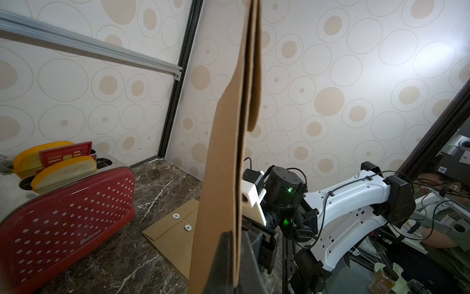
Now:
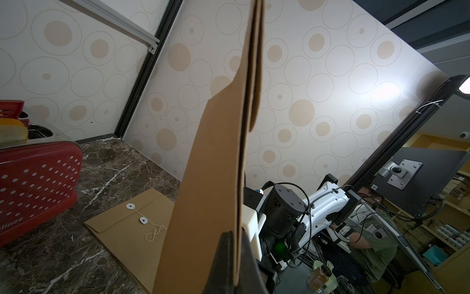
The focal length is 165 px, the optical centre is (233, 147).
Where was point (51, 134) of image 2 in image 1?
[111, 163]
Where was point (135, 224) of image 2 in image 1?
[181, 231]
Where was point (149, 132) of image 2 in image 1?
[185, 149]
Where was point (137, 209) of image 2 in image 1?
[182, 218]
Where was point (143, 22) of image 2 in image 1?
[167, 56]
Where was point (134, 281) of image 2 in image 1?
[185, 281]
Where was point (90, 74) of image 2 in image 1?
[133, 110]
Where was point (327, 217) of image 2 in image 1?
[373, 211]
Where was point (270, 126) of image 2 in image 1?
[296, 122]
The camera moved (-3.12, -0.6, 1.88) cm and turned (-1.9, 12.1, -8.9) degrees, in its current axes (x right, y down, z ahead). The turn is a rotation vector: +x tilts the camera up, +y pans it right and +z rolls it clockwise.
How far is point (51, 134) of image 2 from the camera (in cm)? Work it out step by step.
Same point in image 1: (111, 163)
Lens distortion: small
With the camera's turn undone = (111, 163) rotated by (1.9, -12.1, 8.9) degrees = (45, 134)
Disparity in x = 45 - 51 = -6 px, too small to triangulate
Estimated depth ≈ 32.9 cm
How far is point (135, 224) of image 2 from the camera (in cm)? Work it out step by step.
Same point in image 1: (181, 231)
Lens distortion: small, but non-square pixels can throw off triangulation
Estimated depth ≈ 48.2 cm
